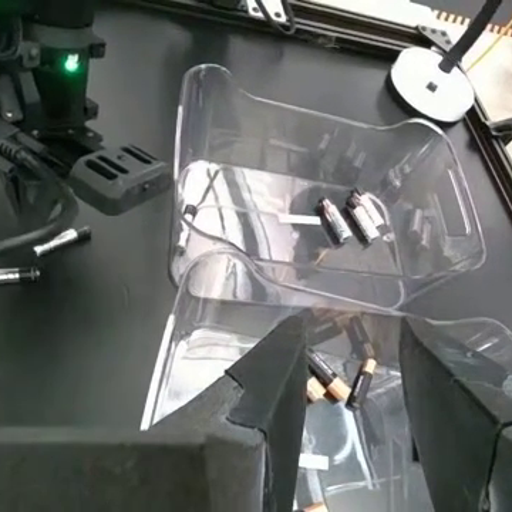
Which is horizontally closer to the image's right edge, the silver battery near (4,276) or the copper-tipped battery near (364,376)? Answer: the copper-tipped battery
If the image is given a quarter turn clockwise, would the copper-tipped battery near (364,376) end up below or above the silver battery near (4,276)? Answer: below
